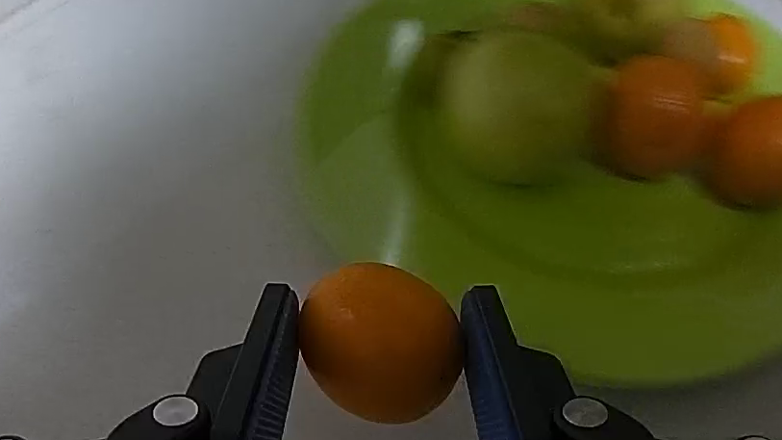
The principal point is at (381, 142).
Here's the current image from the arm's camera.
Q: Give me the signed offset of the large green apple from the camera along each of the axes x right, y down, z forward, in cm.
A: (4.1, -1.2, 16.9)
